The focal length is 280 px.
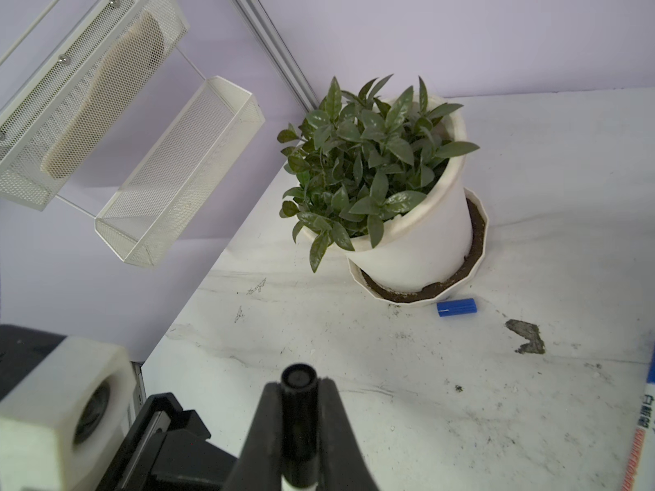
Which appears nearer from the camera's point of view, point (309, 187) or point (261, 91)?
point (309, 187)

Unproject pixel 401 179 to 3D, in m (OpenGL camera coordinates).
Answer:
(0.053, 0.046, -0.210)

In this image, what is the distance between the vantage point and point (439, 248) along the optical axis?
271mm

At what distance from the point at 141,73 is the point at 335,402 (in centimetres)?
46.7

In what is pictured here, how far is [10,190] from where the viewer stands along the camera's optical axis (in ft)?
0.955

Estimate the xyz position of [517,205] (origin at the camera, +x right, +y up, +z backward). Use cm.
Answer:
(20.3, 4.1, -32.2)

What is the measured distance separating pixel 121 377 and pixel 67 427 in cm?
2.3

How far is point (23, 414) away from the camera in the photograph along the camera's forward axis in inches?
2.58

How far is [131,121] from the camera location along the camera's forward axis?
17.71 inches

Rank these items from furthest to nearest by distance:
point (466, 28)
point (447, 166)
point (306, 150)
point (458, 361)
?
point (466, 28), point (458, 361), point (306, 150), point (447, 166)

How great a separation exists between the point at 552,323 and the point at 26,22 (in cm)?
71.5

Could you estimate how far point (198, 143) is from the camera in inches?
19.94

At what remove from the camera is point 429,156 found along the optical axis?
0.699ft

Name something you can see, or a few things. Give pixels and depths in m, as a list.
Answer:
- loose blue cap (457, 307): 0.294 m
- black pen cap (298, 408): 0.081 m

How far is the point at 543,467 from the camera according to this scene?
0.737 ft

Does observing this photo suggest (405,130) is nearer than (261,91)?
Yes

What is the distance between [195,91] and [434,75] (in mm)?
426

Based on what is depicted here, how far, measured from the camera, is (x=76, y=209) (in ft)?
1.450
